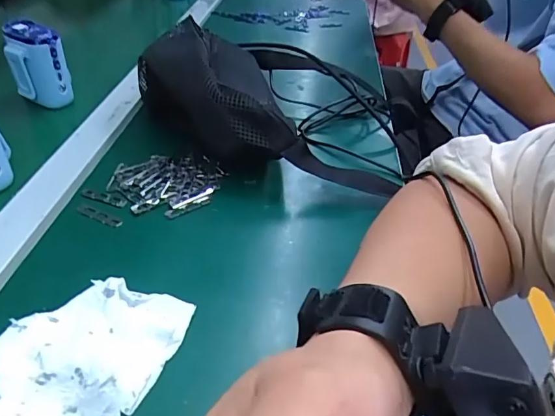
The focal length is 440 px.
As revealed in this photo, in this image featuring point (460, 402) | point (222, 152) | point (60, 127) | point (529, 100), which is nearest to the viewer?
point (460, 402)

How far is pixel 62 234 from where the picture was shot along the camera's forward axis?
340mm

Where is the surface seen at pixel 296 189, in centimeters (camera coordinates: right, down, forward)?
(1.7, -1.7, 40.8)

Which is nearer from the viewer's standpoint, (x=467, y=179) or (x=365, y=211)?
(x=467, y=179)

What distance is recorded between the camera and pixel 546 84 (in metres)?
0.602

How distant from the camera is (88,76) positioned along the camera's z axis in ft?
4.696

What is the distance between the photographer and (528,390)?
14.8 cm

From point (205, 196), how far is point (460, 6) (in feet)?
1.589

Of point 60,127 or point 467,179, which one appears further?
point 60,127

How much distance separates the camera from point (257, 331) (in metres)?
0.285

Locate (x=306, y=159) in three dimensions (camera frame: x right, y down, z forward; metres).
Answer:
(0.025, -0.043, 0.386)

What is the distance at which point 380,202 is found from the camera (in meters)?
0.389

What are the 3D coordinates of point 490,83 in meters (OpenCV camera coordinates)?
(0.297, -0.174, 0.624)

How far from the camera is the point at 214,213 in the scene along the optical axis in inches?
14.72

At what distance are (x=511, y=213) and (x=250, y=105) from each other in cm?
21.7

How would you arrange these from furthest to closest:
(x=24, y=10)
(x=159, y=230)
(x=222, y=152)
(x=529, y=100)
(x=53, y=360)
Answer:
1. (x=24, y=10)
2. (x=529, y=100)
3. (x=222, y=152)
4. (x=159, y=230)
5. (x=53, y=360)

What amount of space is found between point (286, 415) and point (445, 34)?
0.675 metres

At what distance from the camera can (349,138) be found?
491mm

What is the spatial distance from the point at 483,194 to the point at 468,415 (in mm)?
158

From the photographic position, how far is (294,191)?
1.330ft

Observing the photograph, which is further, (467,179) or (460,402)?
(467,179)

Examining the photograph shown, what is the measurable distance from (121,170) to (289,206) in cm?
16.2

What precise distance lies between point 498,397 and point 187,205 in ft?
0.914
